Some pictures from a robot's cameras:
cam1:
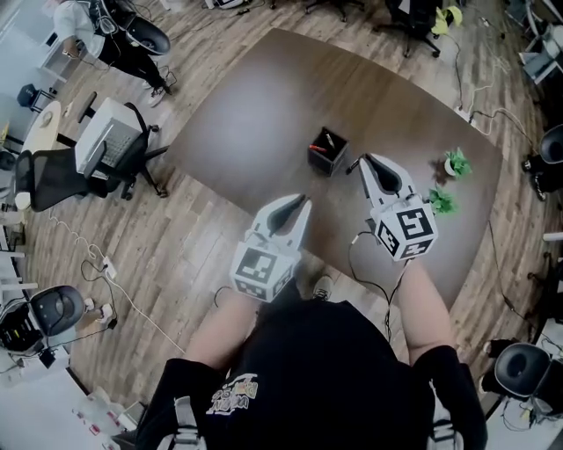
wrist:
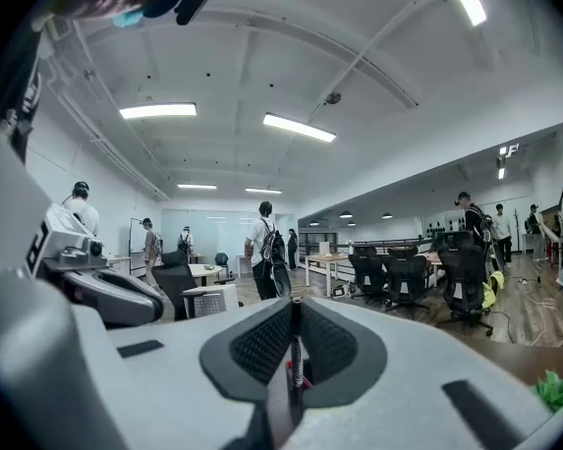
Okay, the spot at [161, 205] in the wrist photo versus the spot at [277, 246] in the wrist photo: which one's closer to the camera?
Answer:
The spot at [277, 246] in the wrist photo
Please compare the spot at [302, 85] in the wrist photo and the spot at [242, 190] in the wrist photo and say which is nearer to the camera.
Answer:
The spot at [302, 85] in the wrist photo
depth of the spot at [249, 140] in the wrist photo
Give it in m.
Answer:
Approximately 3.49 meters
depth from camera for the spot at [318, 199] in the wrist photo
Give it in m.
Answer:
Approximately 4.92 meters
